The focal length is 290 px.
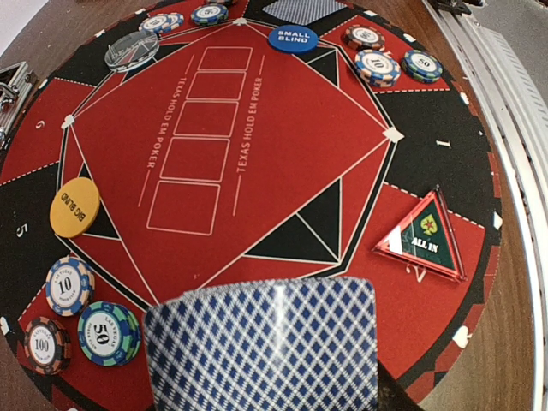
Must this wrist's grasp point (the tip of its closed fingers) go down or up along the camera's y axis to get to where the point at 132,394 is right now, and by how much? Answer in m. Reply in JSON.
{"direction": "down", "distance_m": 0.057}

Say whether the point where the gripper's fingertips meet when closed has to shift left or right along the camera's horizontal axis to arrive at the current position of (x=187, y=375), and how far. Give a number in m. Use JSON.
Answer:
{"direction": "left", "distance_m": 0.023}

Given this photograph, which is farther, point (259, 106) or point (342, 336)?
point (259, 106)

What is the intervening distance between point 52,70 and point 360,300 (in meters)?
0.40

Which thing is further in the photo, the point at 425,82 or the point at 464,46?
the point at 464,46

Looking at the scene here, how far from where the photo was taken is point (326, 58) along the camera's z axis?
0.775 ft

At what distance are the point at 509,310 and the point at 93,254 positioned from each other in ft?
0.98

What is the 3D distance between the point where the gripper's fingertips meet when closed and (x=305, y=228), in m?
0.10

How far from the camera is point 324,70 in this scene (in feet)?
0.75

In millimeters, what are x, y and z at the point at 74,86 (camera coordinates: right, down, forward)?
(-219, -134, 229)

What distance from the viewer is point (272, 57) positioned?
0.772ft

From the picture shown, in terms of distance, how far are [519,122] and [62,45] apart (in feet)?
1.86

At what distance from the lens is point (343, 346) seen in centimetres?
6.4

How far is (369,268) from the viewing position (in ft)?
0.55

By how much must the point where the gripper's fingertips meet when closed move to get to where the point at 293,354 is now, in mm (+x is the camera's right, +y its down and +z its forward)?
(1, -21, -32)

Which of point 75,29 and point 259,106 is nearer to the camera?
point 259,106

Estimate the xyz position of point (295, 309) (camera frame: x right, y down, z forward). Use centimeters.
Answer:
(0.3, 2.1, 6.2)

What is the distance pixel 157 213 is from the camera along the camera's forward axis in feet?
0.59

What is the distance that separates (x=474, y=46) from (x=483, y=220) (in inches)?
10.06

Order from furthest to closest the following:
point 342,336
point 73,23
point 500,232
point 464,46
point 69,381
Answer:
1. point 73,23
2. point 464,46
3. point 500,232
4. point 69,381
5. point 342,336

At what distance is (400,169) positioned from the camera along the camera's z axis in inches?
7.65

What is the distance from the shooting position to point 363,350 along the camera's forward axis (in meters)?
0.07

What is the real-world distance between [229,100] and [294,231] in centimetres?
11.9

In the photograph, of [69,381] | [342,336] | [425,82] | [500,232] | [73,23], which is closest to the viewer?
[342,336]

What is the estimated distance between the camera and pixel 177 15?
26.3cm

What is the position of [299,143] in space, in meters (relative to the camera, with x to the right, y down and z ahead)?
(0.012, -0.050, 0.200)

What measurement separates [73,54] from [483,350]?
1.639ft
